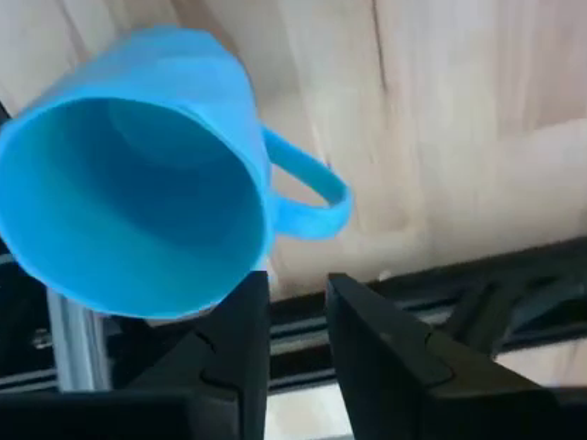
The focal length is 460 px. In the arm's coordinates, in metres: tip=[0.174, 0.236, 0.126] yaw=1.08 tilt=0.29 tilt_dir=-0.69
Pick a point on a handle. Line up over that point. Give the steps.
Handle: pixel (309, 222)
Spot straight below the gripper: (304, 79)
Error right in the picture ≈ 0.002 m
Error up in the picture ≈ -0.021 m
Picture right, in the arm's axes = (cos(yaw), sin(yaw)) = (cos(1.08), sin(1.08)) = (0.471, 0.882)
Picture up, in the arm's axes = (-sin(yaw), cos(yaw)) = (-0.882, 0.471)
Move = error right × picture right + error up × picture up = 0.002 × (0.471, 0.882) + (-0.021) × (-0.882, 0.471) = (0.019, -0.008) m
Target = tip + move = (0.174, 0.236) + (0.019, -0.008) = (0.193, 0.228) m
Distance to move = √(0.019² + (-0.008)²) = 0.021 m
Lined up to begin with (within 0.02 m)? 0.021 ≥ 0.02, so no
